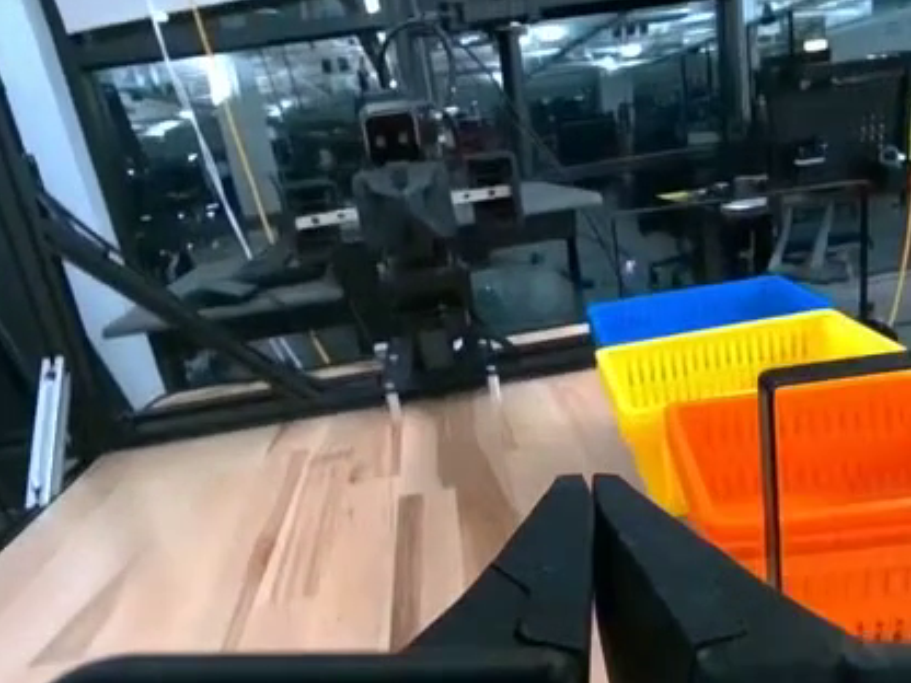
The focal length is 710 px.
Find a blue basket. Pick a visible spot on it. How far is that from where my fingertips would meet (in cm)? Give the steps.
Where the fingertips would meet: pixel (591, 505), depth ≈ 10.9 cm
Blue basket: pixel (666, 314), depth ≈ 54.0 cm
Forward = object depth − fingertip depth = 54.0 − 10.9 = 43.1 cm
Right of the fingertips ≈ 9.9 cm
Down from the fingertips ≈ -7.2 cm
Distance = √(forward² + right² + down²) = √(43.1² + 9.9² + (-7.2)²) = 44.8 cm
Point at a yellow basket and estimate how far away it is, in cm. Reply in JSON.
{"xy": [695, 366], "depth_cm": 46.1}
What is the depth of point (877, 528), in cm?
23.7
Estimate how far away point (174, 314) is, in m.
0.716
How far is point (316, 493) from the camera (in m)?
0.576
